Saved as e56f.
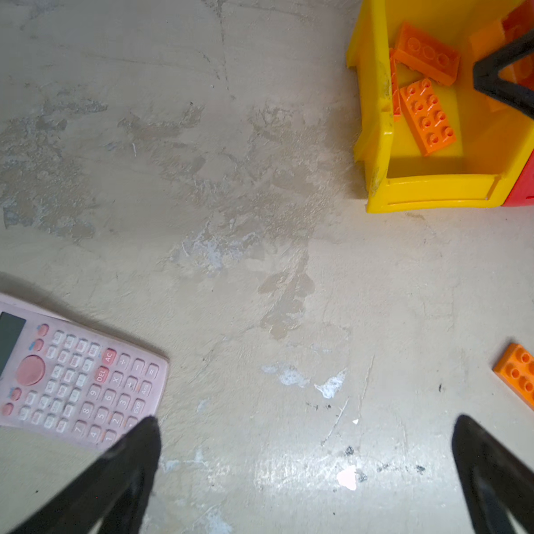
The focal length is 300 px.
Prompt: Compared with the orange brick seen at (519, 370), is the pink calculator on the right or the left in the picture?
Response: left

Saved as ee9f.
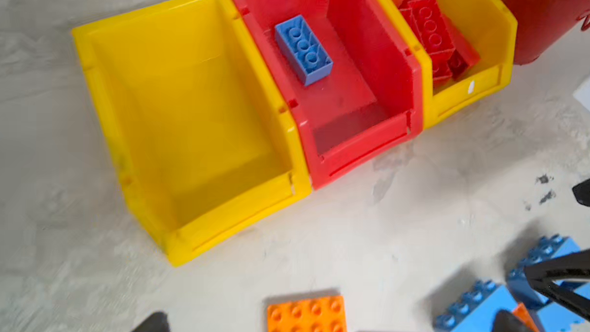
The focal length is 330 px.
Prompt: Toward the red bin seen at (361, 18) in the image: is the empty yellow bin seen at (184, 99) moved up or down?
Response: up

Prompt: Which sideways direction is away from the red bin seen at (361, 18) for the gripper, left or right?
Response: left

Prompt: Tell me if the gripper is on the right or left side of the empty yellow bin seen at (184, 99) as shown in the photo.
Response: right

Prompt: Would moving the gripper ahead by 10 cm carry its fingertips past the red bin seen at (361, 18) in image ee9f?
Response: no

